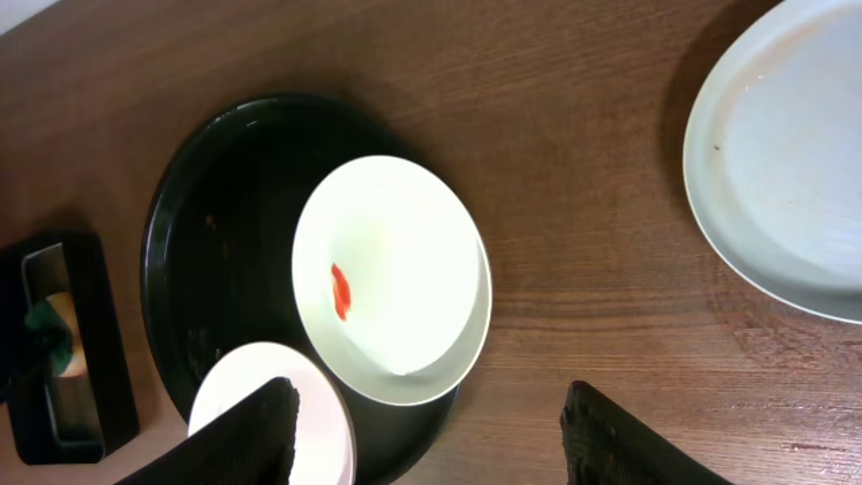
What's the offset between my fingertips and the round white shallow plate at x=773, y=134, per axis of my own frame? [inches] Number only. Positive means right and up and forward.
(8.0, 0.9, 7.4)
Approach-axis distance from fingertips to the tray at x=249, y=166, please. [inches] Number only.
13.2
how far left-right is the tray at x=249, y=166 relative to the hand
[inches] Number only. Count right as positive.
-6.8
